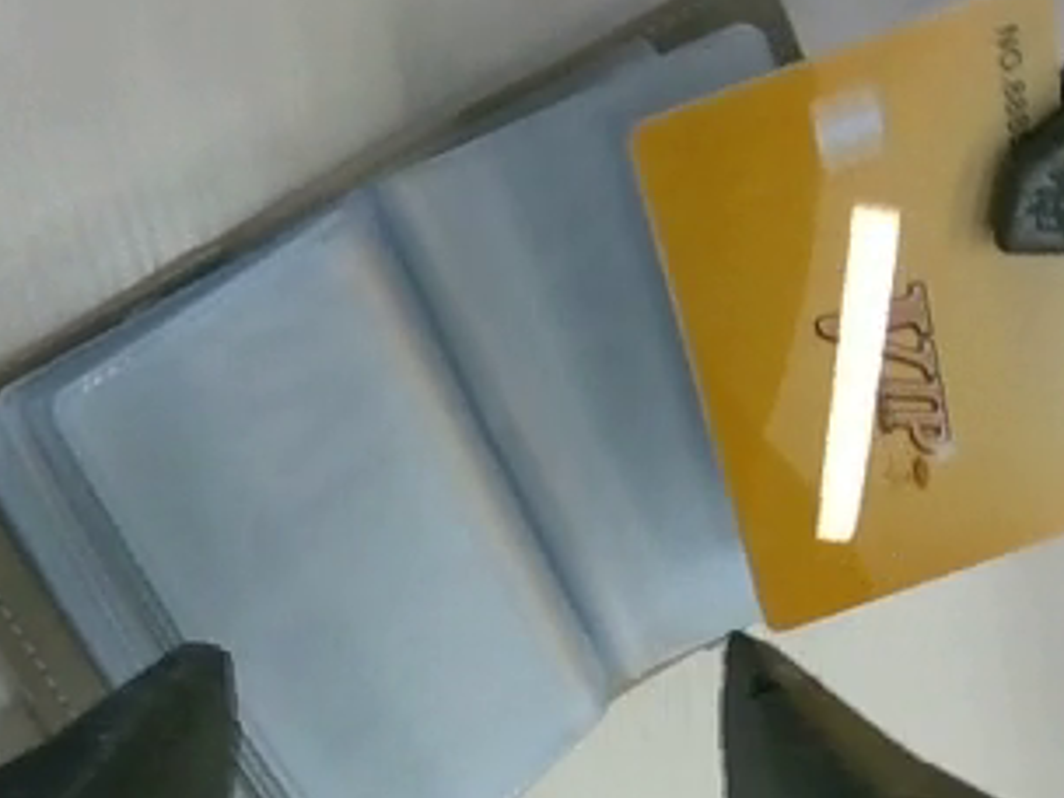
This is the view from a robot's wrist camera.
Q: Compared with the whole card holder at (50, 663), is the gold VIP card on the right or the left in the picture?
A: right
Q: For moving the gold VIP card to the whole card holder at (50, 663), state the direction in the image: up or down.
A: down
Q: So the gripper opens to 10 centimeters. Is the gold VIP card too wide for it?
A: no
